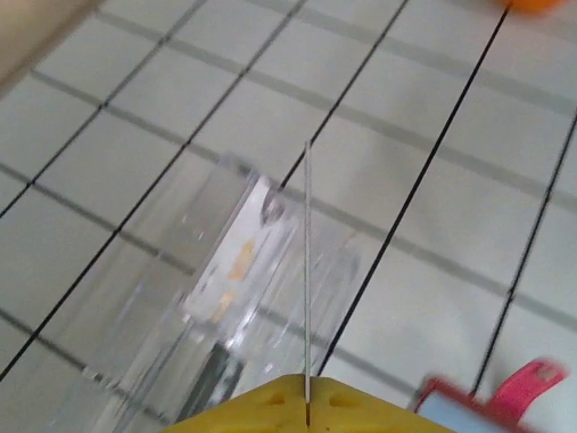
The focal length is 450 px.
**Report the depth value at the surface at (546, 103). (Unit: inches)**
Its depth is about 16.3 in.

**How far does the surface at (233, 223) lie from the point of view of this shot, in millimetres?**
Maybe 265 mm.

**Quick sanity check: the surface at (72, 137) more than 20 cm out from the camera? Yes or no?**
yes

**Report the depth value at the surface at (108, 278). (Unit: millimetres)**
It's 355 mm away.

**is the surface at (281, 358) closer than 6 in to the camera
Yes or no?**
no

